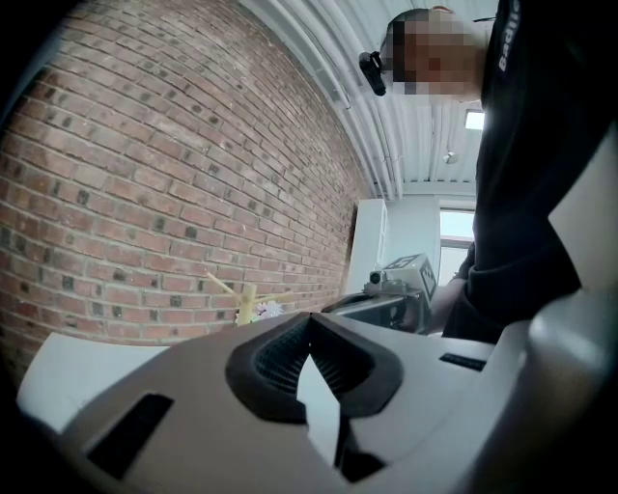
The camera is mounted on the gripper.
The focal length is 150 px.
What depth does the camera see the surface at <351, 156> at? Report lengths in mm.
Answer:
1455 mm, roughly.
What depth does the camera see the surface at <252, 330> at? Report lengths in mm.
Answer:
81 mm, roughly.
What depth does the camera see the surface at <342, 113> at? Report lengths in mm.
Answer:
1158 mm, roughly.
